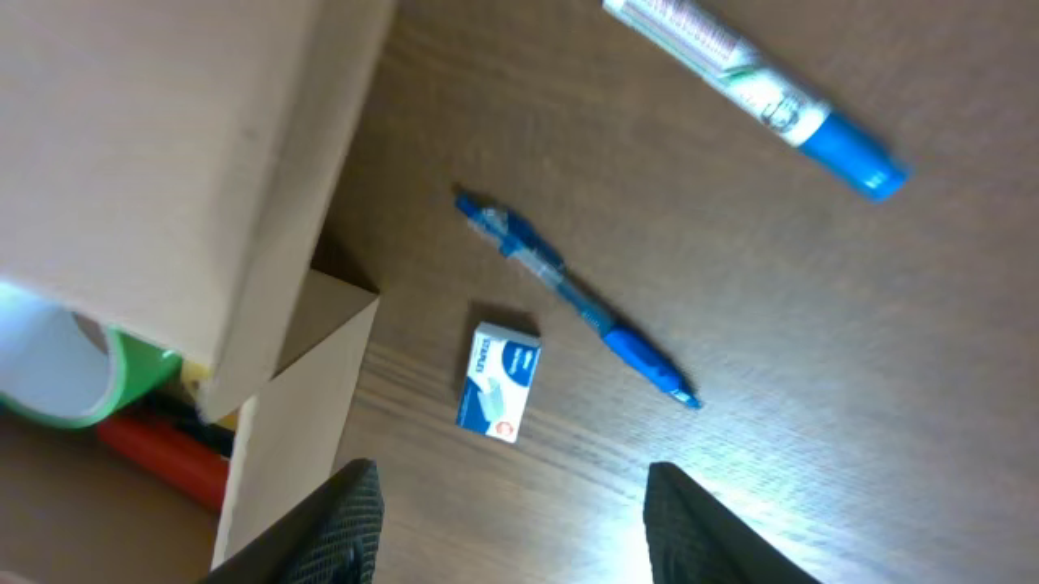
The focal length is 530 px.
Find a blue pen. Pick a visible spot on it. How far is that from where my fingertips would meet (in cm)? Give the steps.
Where the fingertips would meet: pixel (513, 483), depth ≈ 9.5 cm
Blue pen: pixel (510, 232), depth ≈ 23.0 cm
Ahead = object depth − fingertip depth = 23.0 − 9.5 = 13.5 cm
Right of the fingertips ≈ -0.2 cm
Down from the fingertips ≈ -6.0 cm
Straight-line distance = √(ahead² + right² + down²) = √(13.5² + (-0.2)² + (-6.0)²) = 14.8 cm
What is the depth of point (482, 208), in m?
0.234
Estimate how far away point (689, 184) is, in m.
0.219
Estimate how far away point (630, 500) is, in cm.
27.1
